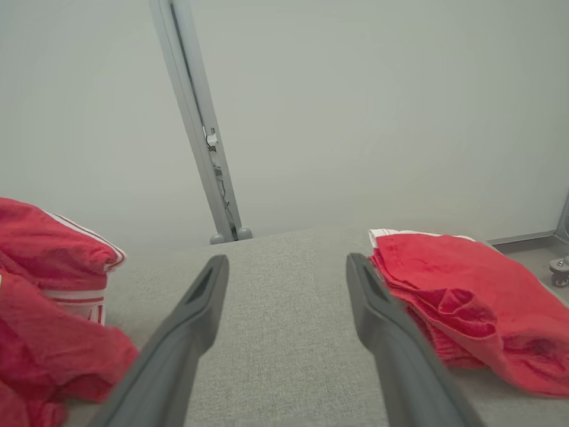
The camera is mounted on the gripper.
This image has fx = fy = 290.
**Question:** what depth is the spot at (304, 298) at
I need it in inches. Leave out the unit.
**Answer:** 12.4

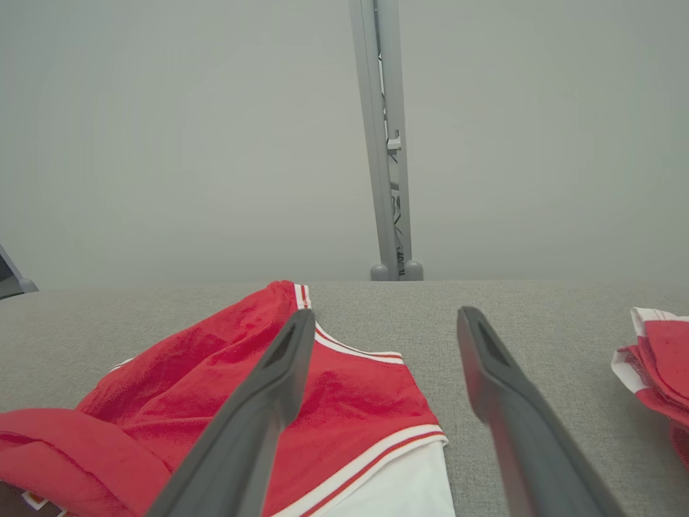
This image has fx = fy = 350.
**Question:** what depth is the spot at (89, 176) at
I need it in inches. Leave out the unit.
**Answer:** 31.9

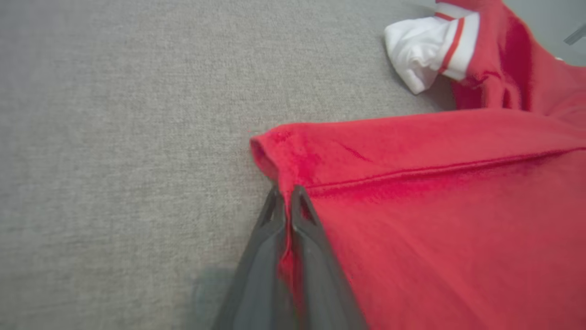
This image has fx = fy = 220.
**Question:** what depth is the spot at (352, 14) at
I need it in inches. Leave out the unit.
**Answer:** 7.4

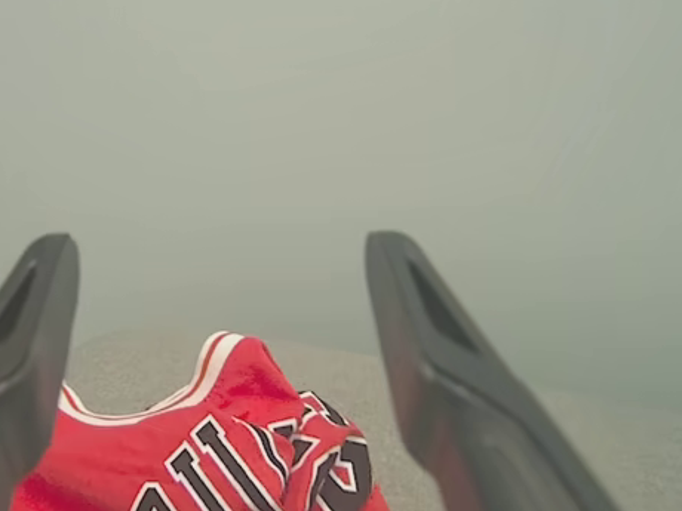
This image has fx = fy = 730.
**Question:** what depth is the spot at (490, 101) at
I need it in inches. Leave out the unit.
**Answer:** 30.6

